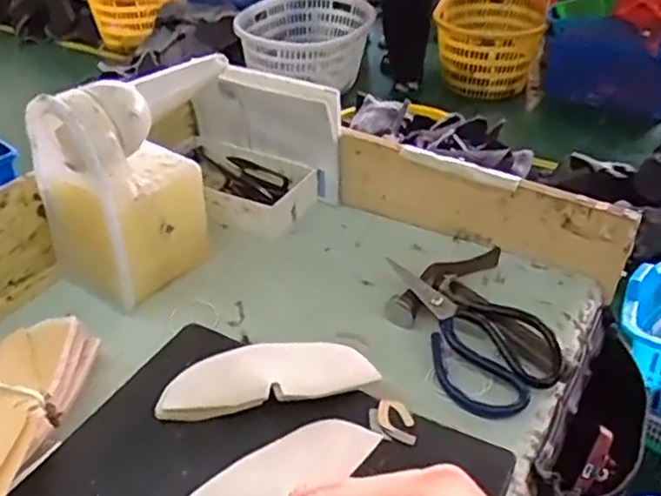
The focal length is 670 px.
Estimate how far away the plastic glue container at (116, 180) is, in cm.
65.3
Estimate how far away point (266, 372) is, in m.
0.517
